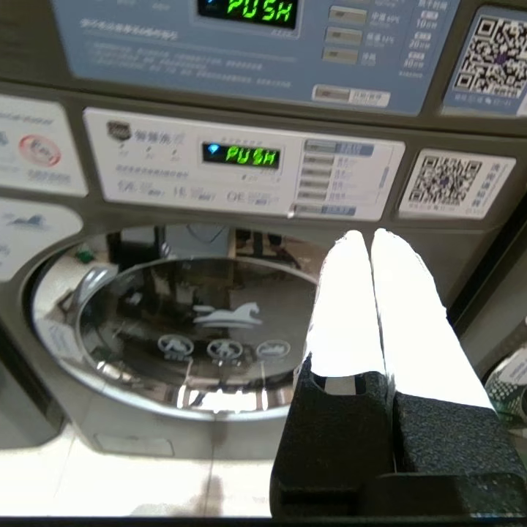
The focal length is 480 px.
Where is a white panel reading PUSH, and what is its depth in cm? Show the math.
Position in the image: (242, 155)
Endpoints: (94, 154), (390, 186)
Span in pixels = sqrt((390 - 94)**2 + (186 - 154)**2) = 298 px
Physical span ~ 27.6 cm
Depth = focal length * physical span / span in pixels = 480 * 27.6 / 298 = 44.5 cm
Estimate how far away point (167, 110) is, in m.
0.395
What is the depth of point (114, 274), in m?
0.584
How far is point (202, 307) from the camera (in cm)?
66.4
